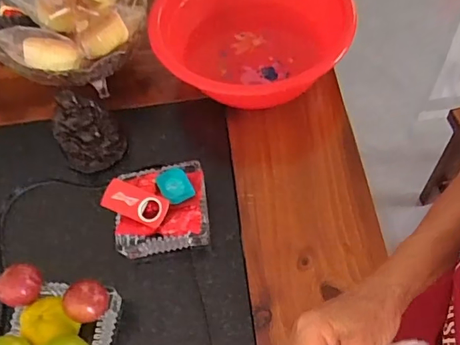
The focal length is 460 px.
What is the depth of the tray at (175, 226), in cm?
62.4
